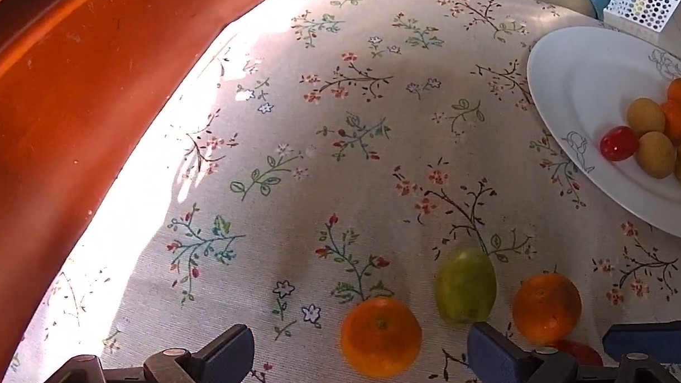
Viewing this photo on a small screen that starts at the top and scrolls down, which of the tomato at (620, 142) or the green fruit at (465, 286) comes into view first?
the tomato

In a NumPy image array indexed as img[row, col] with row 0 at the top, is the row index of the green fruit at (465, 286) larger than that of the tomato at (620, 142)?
yes

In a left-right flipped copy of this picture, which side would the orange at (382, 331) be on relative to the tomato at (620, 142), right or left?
right

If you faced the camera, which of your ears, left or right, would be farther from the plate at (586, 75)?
right

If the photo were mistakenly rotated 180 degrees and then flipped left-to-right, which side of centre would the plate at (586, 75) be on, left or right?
right

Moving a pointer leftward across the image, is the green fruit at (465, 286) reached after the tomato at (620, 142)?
yes

